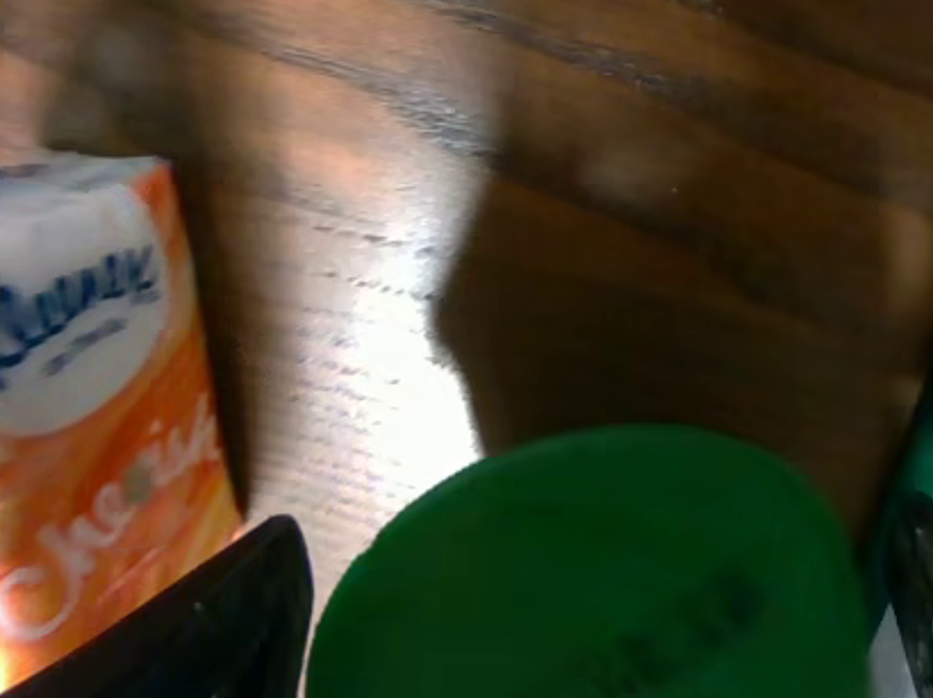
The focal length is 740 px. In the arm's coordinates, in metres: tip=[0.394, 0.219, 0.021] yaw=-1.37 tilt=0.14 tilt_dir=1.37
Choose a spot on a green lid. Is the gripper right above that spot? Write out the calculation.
Green lid: at (615, 574)
Spot straight below the gripper: (577, 568)
Error right in the image ≈ 0.006 m
Error up in the image ≈ 0.005 m
Image right, in the arm's axes = (cos(yaw), sin(yaw)) = (cos(-1.37), sin(-1.37)) = (0.199, -0.980)
Image up, in the arm's axes = (-sin(yaw), cos(yaw)) = (0.980, 0.199)
Move = error right · image right + error up · image up = 0.006 · (0.199, -0.980) + 0.005 · (0.980, 0.199) = (0.006, -0.005) m
Goal = tip + move = (0.394, 0.219) + (0.006, -0.005) = (0.400, 0.214) m
Distance to move = √(0.006² + (-0.005)²) = 0.008 m
Lined up (within 0.02 m)? 0.008 < 0.02, so yes
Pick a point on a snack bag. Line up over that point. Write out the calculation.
Snack bag: at (48, 499)
Spot straight below the gripper: (577, 568)
Error right in the image ≈ -0.062 m
Error up in the image ≈ 0.013 m
Image right, in the arm's axes = (cos(yaw), sin(yaw)) = (cos(-1.37), sin(-1.37)) = (0.199, -0.980)
Image up, in the arm's axes = (-sin(yaw), cos(yaw)) = (0.980, 0.199)
Move = error right · image right + error up · image up = -0.062 · (0.199, -0.980) + 0.013 · (0.980, 0.199) = (0.000, 0.063) m
Goal = tip + move = (0.394, 0.219) + (0.000, 0.063) = (0.394, 0.282) m
Distance to move = √(0.000² + 0.063²) = 0.063 m
Lined up before moving (within 0.02 m)? 0.063 ≥ 0.02, so no
